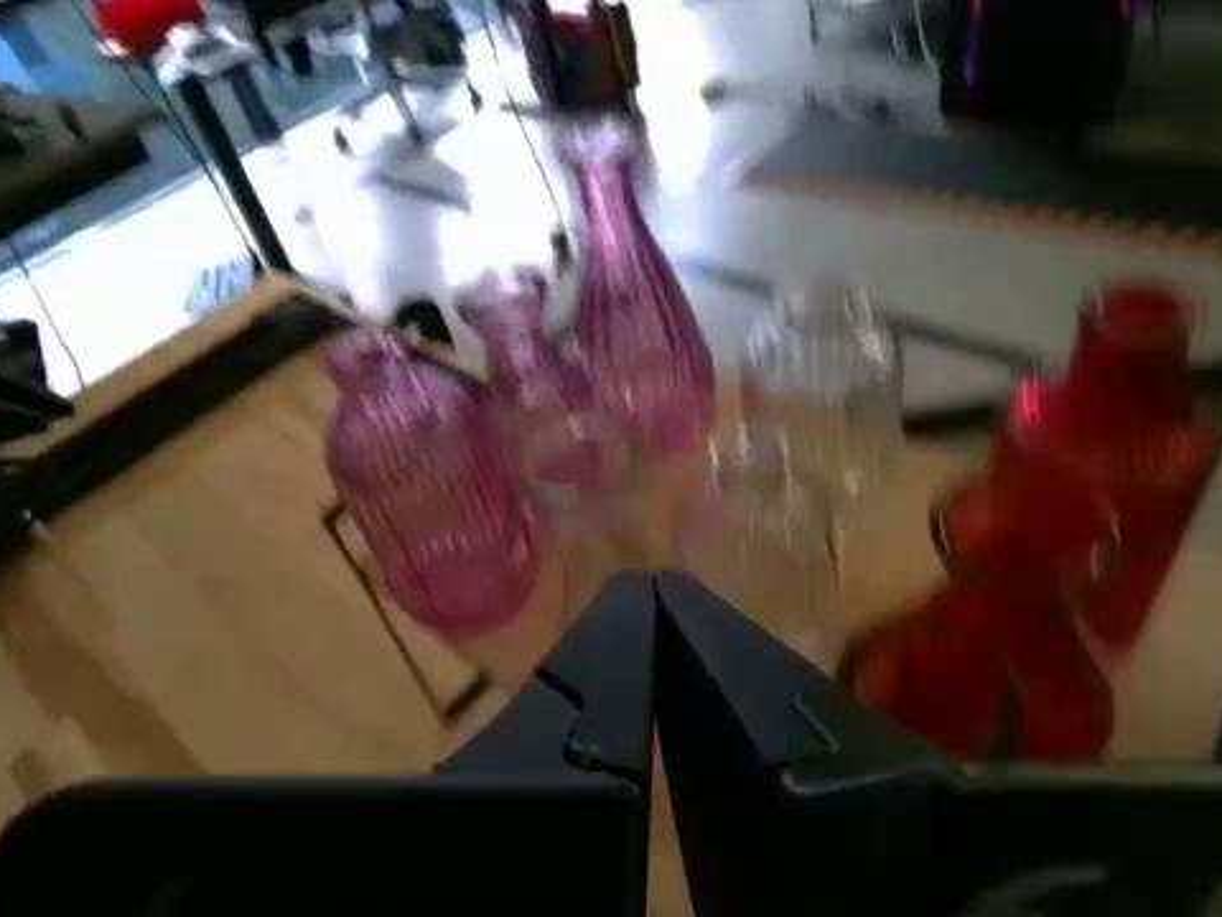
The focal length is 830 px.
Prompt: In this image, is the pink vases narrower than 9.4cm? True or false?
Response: true

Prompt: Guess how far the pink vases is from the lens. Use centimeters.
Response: 30.4cm

